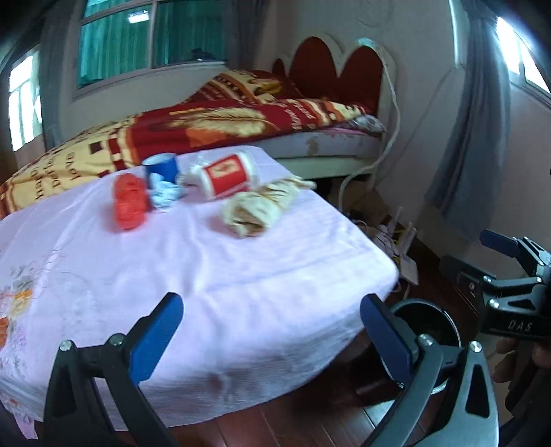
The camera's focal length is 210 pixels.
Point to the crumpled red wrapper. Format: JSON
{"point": [129, 200]}
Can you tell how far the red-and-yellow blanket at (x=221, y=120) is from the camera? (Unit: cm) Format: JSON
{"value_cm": 56.4}
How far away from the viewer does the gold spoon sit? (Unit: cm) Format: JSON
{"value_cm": null}
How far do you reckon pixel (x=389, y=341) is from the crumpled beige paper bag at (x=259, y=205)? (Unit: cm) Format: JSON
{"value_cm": 20.1}
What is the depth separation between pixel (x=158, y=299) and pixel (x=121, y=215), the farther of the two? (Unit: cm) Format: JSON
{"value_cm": 6.1}
